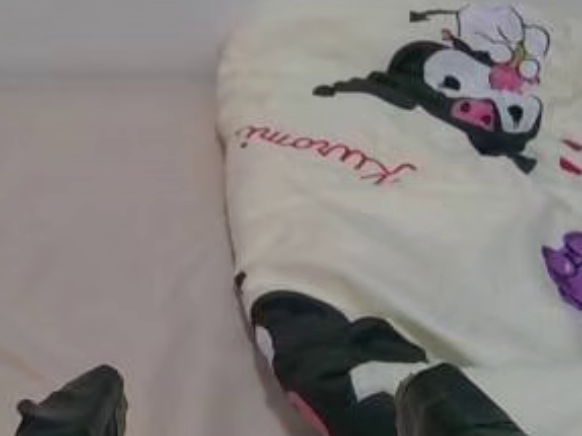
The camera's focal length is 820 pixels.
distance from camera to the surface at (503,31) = 835 mm
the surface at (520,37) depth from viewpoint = 836 mm
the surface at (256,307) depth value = 521 mm
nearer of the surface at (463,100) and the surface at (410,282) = the surface at (410,282)
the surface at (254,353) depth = 537 mm
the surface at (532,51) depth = 830 mm
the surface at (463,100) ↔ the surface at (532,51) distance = 108 mm
